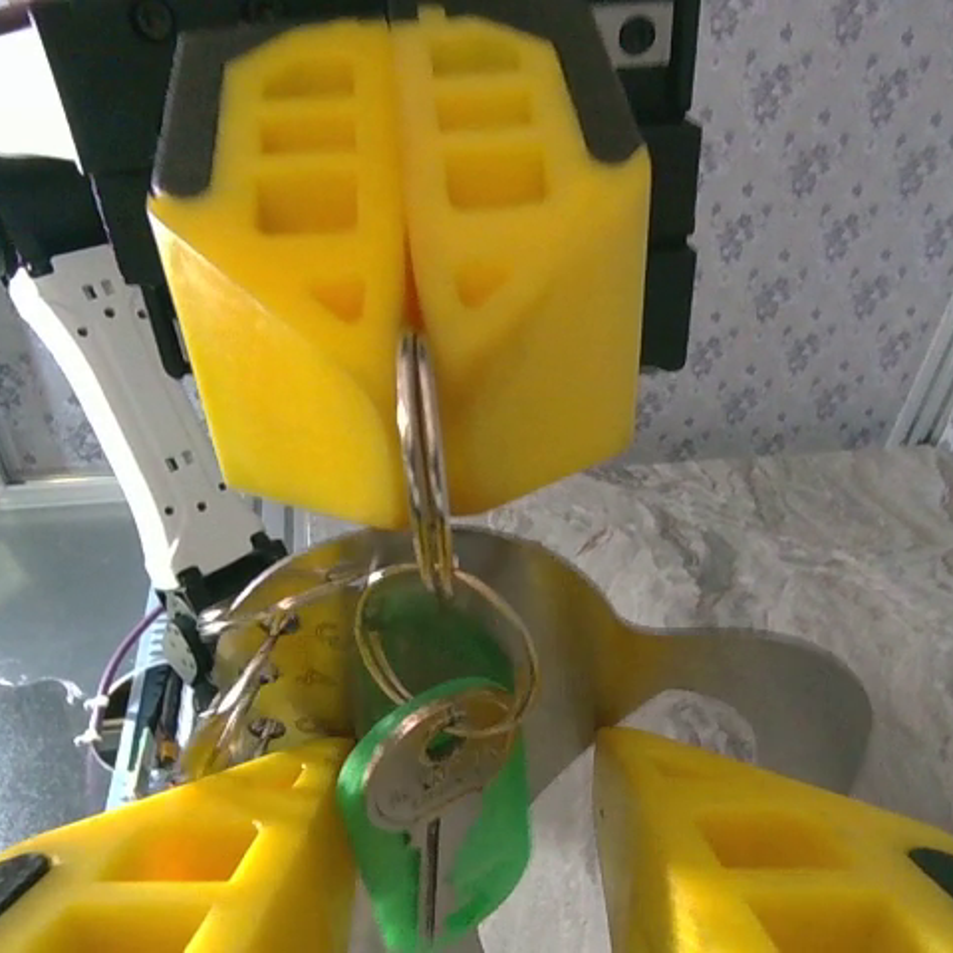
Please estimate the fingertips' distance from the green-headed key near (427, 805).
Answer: About 1.1cm.
